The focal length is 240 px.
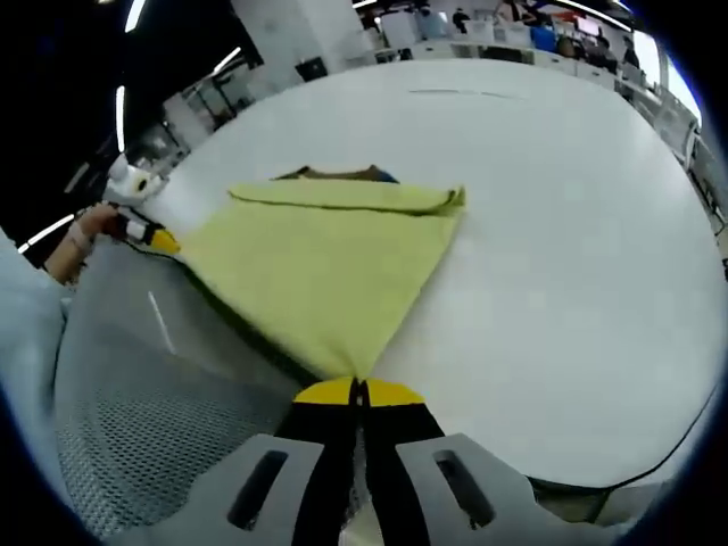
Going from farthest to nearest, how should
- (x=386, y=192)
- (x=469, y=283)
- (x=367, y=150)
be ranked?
(x=367, y=150)
(x=386, y=192)
(x=469, y=283)

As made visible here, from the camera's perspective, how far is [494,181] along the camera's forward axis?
201 mm

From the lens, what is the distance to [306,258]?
20.2 cm

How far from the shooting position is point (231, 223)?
0.971 feet

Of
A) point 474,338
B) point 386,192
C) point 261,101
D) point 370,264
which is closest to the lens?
point 474,338

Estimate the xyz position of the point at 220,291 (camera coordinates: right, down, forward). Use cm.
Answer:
(-13.9, 1.8, 21.2)

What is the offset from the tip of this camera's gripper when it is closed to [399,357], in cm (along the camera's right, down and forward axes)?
(1.4, -0.2, 1.6)

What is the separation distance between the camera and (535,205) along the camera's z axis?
17.0 centimetres

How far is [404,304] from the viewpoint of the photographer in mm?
150

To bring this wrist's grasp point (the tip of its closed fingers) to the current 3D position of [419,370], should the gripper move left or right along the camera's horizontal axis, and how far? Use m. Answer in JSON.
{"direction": "right", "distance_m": 0.025}

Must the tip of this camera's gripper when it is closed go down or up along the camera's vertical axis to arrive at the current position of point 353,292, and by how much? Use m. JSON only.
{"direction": "up", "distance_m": 0.042}

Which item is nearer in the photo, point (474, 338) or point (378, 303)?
point (474, 338)

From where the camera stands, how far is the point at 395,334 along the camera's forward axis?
0.503 ft

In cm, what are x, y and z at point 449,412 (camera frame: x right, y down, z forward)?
(5.2, 8.0, 11.5)

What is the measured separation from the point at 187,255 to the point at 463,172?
36.3cm

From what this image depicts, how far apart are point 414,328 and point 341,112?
0.517 metres

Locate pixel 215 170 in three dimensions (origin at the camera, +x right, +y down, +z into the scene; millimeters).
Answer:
(-423, -304, 570)

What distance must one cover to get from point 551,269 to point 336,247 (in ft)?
0.569

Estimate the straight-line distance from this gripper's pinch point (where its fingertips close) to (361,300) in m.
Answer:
0.050

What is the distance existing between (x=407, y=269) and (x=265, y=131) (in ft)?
2.271

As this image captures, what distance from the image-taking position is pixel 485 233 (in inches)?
6.82

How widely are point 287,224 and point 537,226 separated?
242 mm

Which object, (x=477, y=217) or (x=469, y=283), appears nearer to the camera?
(x=469, y=283)

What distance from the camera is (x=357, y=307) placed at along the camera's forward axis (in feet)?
0.516

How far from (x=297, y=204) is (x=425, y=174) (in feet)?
0.485

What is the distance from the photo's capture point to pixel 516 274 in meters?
0.146
